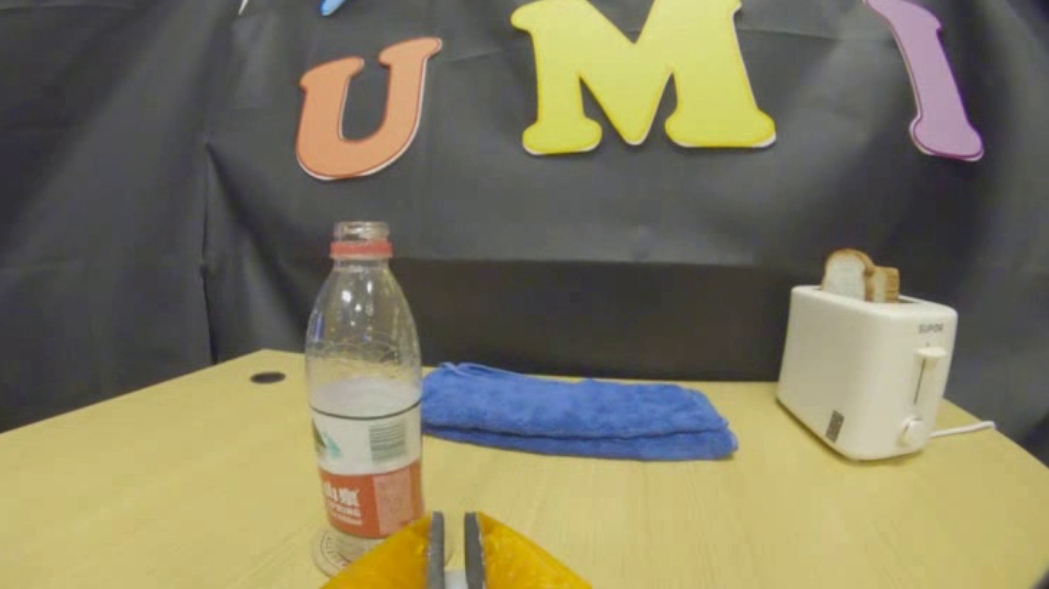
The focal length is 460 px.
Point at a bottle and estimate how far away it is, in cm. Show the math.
Position in the image: (362, 358)
Edges: (309, 397), (420, 385)
Apparent span = sqrt((420 - 309)^2 + (397 - 385)^2) = 112 px
Physical span ≈ 5.5 cm
Depth = focal length * physical span / apparent span = 460 * 5.5 / 112 = 22.6 cm
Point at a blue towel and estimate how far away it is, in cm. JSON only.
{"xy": [495, 408], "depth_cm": 46.4}
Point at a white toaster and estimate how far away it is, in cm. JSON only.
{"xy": [846, 340], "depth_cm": 31.3}
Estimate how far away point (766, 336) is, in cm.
49.4
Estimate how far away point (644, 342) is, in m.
0.571
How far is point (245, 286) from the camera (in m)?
0.852
